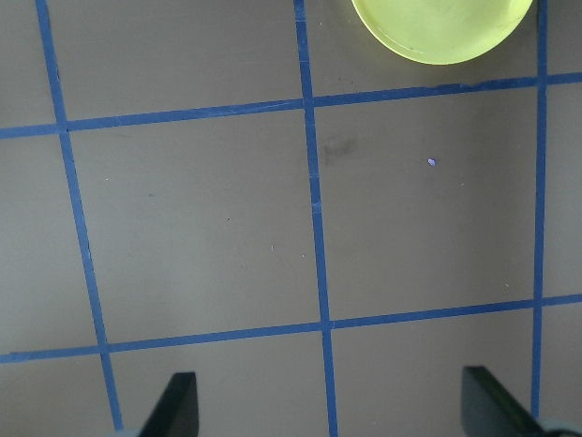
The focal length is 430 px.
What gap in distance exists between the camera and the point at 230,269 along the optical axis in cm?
46.2

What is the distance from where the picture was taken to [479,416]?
0.430 feet

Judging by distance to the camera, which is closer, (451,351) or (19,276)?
(19,276)

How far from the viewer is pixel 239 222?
0.45 metres

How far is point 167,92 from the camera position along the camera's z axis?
1.387 ft

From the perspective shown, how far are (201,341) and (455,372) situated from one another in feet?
0.96

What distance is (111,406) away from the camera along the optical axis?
0.49 m

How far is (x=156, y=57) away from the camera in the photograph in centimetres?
41.6

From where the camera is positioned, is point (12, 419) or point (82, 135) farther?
point (12, 419)

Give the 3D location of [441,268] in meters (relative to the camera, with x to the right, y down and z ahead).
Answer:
(0.164, 0.054, 0.469)

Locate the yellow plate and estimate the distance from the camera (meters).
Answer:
[441, 24], 0.414 meters

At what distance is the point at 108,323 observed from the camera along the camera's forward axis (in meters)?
0.47

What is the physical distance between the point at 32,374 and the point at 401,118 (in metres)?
0.48

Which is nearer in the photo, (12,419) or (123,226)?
(123,226)

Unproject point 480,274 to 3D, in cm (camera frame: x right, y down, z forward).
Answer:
(20.7, 6.1, 47.1)

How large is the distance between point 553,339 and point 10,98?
0.63 metres

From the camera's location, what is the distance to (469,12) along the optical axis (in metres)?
0.41

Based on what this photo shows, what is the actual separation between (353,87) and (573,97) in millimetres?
225
